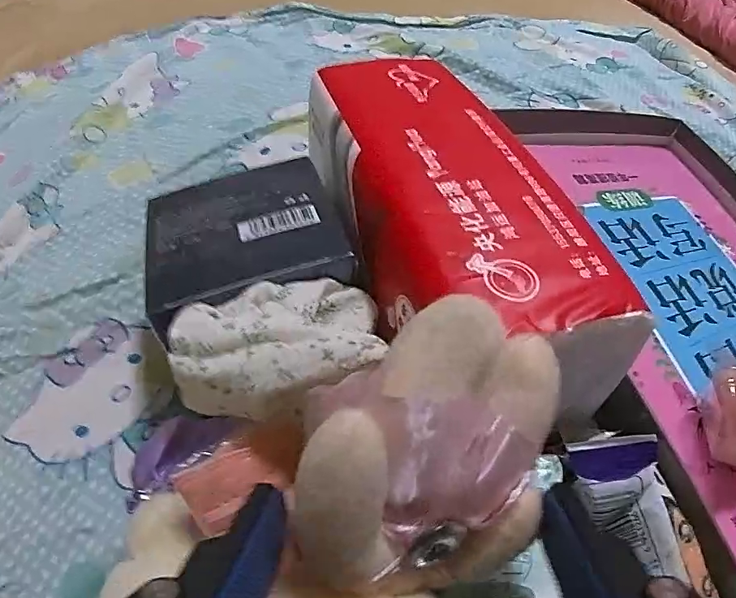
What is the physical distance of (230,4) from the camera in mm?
496

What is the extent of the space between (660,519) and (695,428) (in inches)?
3.27

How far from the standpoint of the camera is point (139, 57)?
0.401m

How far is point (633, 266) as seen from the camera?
0.843 feet

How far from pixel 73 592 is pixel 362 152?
0.200 meters

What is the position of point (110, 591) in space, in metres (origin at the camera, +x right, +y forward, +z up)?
(-0.076, 0.110, -0.079)

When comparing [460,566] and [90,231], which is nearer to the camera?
[460,566]

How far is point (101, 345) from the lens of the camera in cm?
22.0

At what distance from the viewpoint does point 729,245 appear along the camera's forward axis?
0.286 meters

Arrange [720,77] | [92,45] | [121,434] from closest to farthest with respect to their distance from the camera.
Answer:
[121,434] < [92,45] < [720,77]

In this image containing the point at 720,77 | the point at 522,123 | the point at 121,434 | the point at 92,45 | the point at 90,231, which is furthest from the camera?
the point at 720,77

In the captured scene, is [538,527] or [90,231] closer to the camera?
[538,527]

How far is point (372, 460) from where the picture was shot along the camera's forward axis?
8.9cm

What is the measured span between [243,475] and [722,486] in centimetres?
20.6

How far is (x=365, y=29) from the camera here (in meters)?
0.441

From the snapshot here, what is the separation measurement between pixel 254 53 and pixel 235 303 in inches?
13.87

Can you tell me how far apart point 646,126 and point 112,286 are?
1.279ft

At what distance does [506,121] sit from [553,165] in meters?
0.043

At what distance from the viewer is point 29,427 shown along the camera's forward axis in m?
0.186

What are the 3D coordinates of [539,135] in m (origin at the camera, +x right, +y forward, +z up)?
(0.114, 0.316, 0.116)

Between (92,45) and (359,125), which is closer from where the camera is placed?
(359,125)

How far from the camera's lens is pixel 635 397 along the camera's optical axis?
0.559 ft

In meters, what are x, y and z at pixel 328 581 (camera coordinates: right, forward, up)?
(-0.010, 0.095, -0.060)
